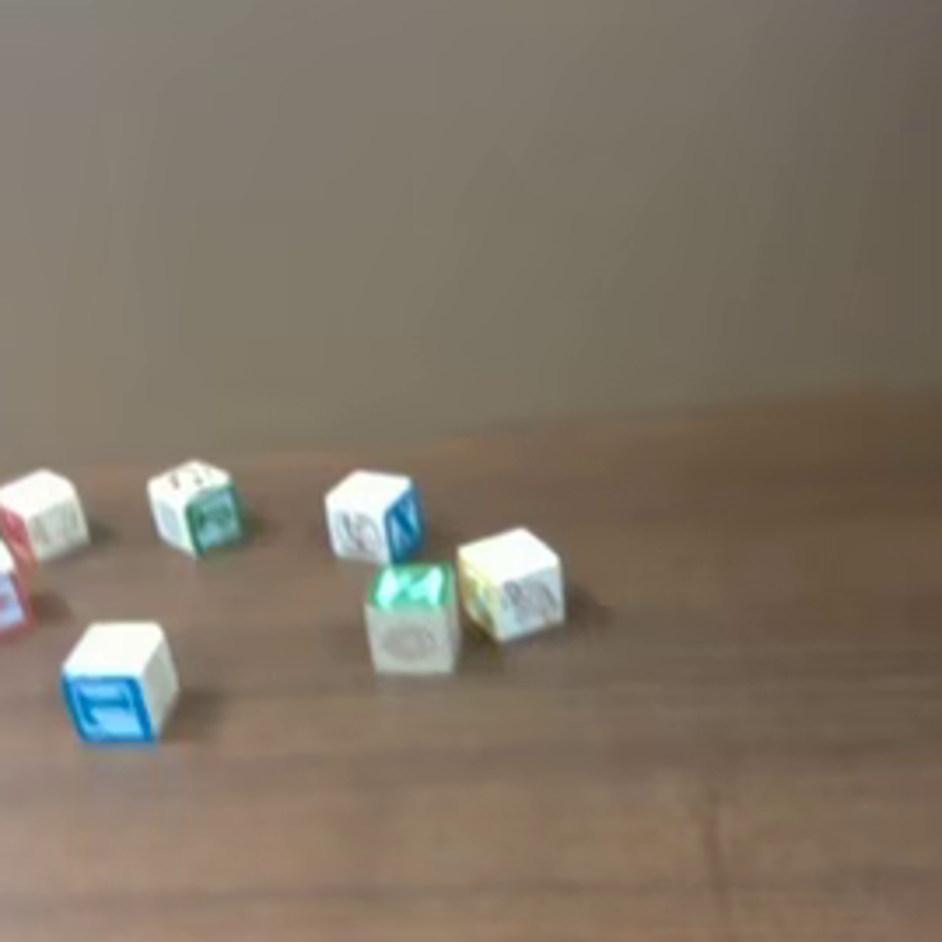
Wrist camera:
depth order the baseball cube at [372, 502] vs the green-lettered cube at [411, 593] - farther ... baseball cube
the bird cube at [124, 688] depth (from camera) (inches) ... 16
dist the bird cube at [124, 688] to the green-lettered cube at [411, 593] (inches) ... 4
